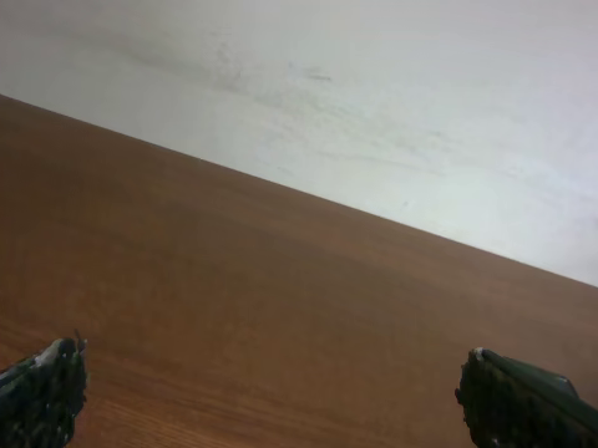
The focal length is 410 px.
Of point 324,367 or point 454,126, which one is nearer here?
point 324,367

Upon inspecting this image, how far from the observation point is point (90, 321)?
305mm

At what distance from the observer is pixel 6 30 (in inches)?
22.40

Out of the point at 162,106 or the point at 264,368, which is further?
the point at 162,106

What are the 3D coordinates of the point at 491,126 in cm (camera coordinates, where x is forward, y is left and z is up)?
(56.1, -26.1, 13.3)

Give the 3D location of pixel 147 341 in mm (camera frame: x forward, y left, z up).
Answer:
(305, 117, -91)

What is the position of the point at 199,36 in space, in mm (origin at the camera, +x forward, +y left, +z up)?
(549, 137, 258)

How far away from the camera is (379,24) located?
0.521 metres

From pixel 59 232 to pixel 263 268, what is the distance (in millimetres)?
206

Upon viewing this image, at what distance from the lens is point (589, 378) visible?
43.4 cm

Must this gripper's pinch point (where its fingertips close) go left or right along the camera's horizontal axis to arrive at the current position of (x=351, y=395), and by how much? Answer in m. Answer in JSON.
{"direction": "right", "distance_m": 0.047}

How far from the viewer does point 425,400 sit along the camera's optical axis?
340mm

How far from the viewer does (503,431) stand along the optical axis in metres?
0.084

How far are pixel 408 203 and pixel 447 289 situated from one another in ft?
0.532

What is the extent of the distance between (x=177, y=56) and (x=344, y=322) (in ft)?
1.414

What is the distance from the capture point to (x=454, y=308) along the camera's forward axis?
47.4 centimetres

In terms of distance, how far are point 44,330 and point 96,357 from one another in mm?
46

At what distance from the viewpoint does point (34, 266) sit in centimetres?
33.5

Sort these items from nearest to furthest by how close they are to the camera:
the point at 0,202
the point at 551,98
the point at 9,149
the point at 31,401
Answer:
1. the point at 31,401
2. the point at 0,202
3. the point at 9,149
4. the point at 551,98

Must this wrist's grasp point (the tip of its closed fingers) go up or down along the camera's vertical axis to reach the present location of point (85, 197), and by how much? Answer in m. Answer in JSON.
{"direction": "up", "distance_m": 0.064}

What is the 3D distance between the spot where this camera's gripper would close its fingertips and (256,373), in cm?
23.3

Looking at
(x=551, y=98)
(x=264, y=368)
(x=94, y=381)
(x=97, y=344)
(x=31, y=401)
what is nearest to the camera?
(x=31, y=401)

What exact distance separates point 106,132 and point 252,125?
9.06 inches

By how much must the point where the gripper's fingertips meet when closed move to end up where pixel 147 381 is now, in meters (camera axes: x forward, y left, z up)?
(0.182, 0.101, -0.076)

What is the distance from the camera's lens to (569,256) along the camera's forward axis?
631 millimetres

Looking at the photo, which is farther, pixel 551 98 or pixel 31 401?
pixel 551 98

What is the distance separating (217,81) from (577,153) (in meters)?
0.507
